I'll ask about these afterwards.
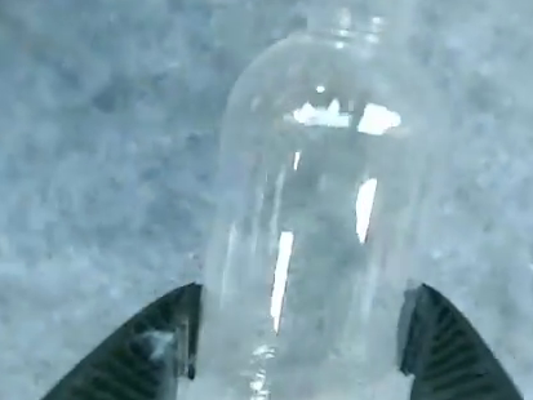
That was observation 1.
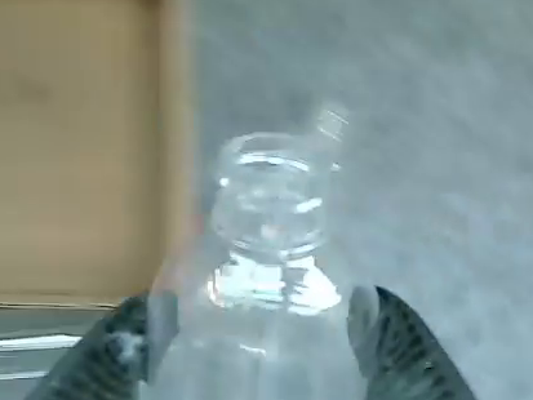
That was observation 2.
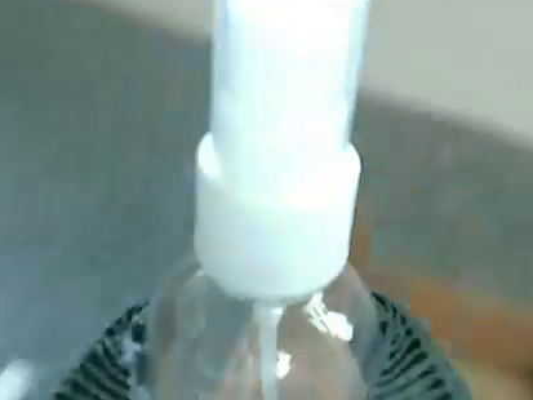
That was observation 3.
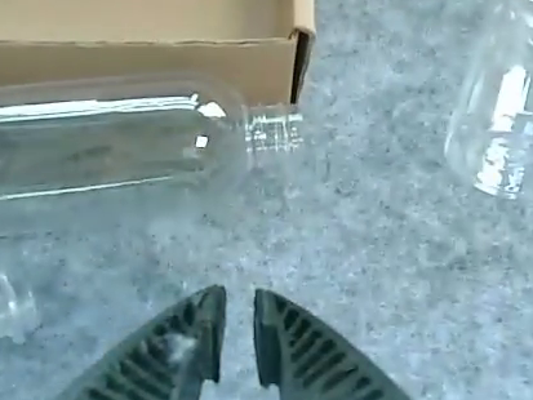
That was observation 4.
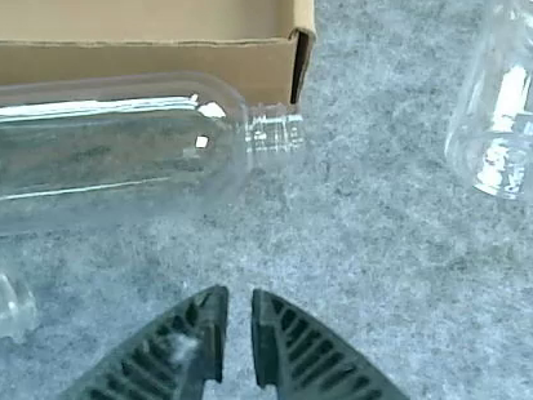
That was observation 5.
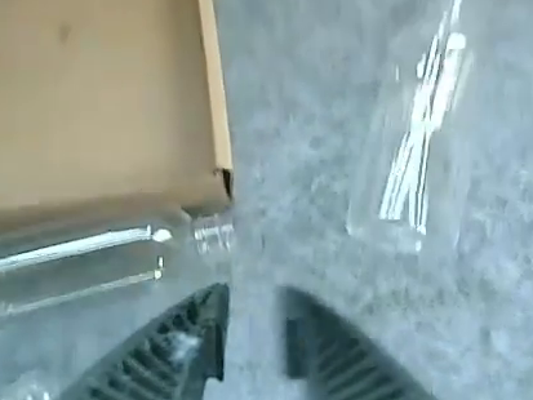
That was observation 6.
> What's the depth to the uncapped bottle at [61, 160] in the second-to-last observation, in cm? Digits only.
16.3
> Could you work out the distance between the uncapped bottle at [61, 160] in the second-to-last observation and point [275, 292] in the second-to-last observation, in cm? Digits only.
7.0
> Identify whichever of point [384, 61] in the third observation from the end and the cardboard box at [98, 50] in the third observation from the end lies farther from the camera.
point [384, 61] in the third observation from the end
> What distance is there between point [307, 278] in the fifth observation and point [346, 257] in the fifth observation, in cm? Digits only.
1.3
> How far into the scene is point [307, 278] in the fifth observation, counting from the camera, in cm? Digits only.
16.8
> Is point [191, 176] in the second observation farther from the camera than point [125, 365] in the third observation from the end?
yes
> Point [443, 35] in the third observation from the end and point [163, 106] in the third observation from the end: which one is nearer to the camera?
point [163, 106] in the third observation from the end
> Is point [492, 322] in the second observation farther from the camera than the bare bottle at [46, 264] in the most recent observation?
yes
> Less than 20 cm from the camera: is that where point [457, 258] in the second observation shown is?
no
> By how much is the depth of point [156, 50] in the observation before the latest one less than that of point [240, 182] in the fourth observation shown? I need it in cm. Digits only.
2.4
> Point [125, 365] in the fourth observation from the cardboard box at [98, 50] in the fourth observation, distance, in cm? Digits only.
9.2
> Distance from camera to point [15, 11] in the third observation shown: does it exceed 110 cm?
no
